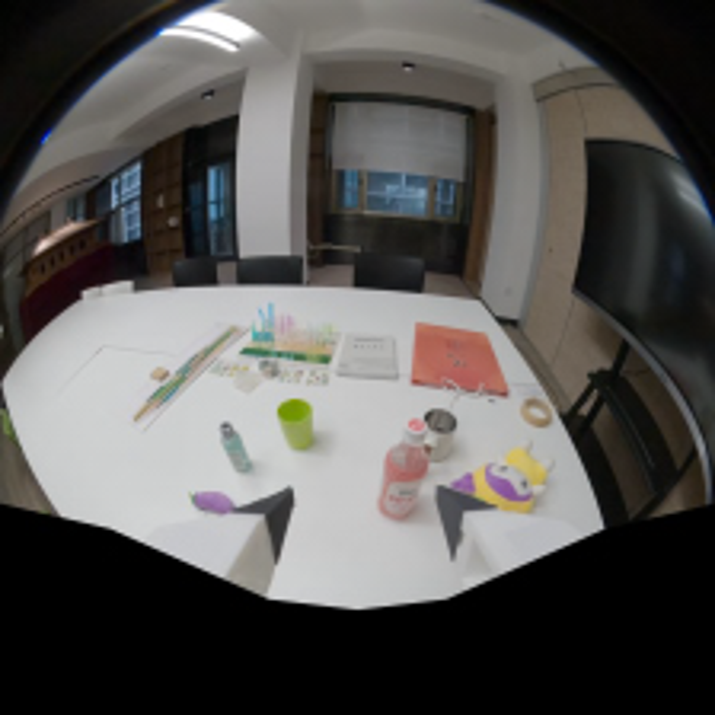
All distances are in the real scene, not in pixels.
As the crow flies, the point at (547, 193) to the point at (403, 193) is 2.73 metres.
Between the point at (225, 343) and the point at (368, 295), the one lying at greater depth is the point at (368, 295).
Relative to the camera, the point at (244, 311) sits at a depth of 1.16 metres.
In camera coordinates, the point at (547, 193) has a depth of 1.91 metres.
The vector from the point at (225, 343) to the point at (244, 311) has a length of 0.29 metres.
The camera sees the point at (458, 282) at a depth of 4.22 metres.
